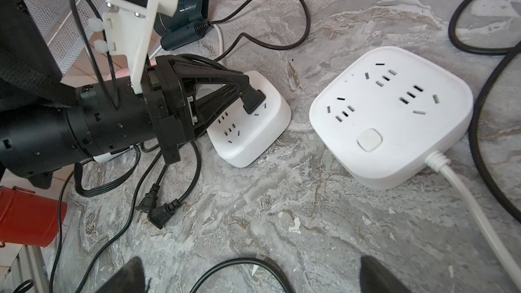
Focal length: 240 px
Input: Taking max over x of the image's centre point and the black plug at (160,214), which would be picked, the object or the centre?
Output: the centre
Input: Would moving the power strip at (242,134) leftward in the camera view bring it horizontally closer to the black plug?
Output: yes
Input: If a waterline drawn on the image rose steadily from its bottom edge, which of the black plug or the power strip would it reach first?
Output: the black plug
